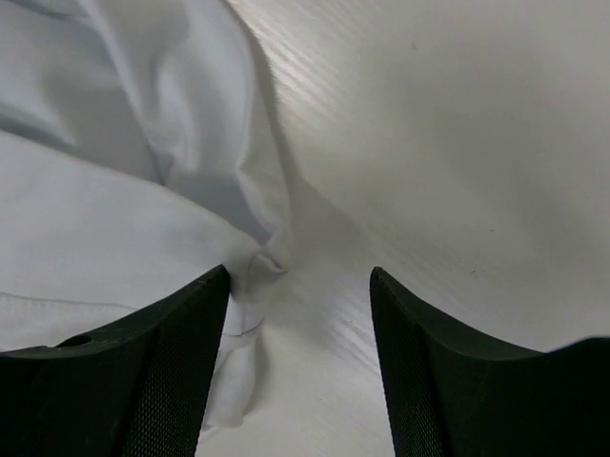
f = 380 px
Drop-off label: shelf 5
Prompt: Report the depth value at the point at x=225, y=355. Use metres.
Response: 0.190 metres

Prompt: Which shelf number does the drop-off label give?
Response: The drop-off label gives shelf 5.

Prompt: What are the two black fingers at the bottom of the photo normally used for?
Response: Gripping and picking things up

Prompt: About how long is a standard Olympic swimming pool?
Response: 50 metres

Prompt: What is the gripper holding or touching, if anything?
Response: The gripper's fingers are open with nothing held between them, though the left one overlaps the cloth in view.

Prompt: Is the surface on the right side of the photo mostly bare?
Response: Yes, the surface on the right side is mostly bare.

